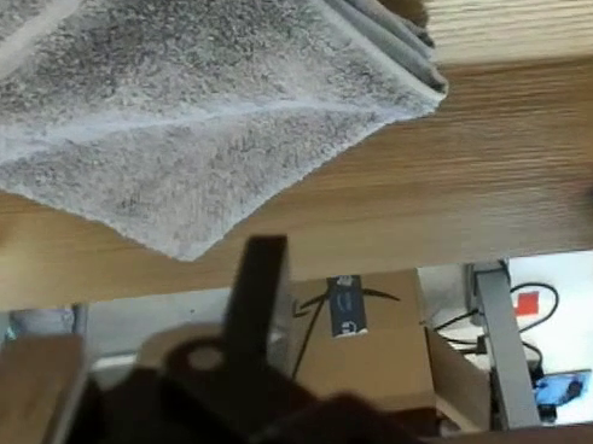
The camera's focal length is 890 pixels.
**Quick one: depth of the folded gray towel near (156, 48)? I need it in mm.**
309 millimeters.

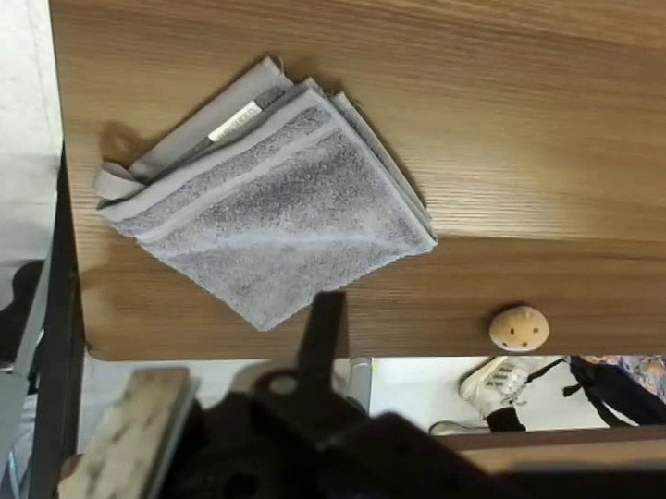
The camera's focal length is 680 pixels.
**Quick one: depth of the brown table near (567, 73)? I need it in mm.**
431 millimeters.

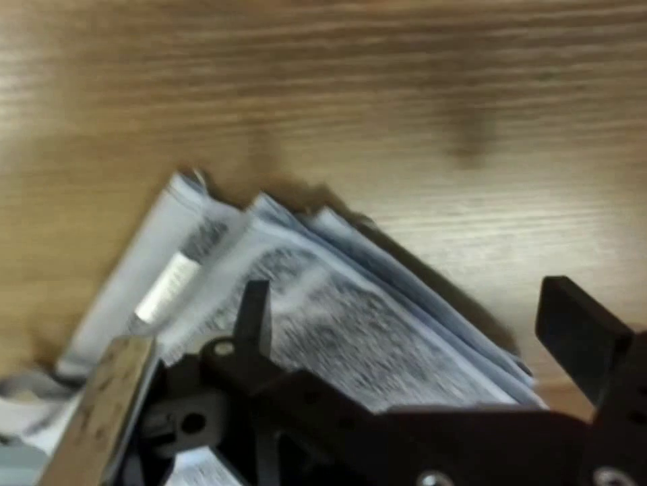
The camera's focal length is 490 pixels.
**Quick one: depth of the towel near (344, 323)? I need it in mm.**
185 millimeters.

